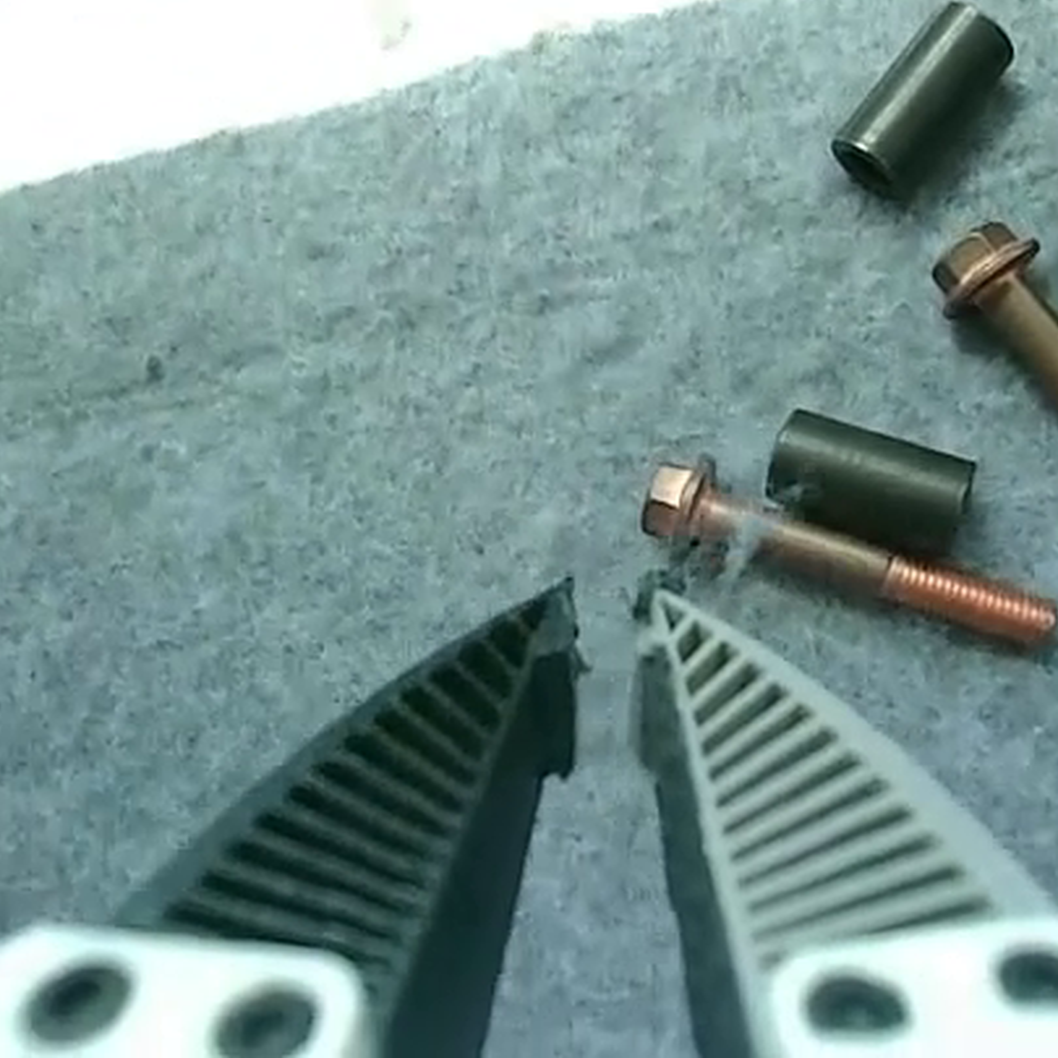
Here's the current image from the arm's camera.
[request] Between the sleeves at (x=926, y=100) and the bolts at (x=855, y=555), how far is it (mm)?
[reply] Approximately 85 mm.
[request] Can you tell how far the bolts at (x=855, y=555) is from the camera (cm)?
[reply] Approximately 21.1 cm.
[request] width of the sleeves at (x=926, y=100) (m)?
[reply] Approximately 0.019 m.
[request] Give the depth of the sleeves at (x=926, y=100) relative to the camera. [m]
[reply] Approximately 0.218 m.
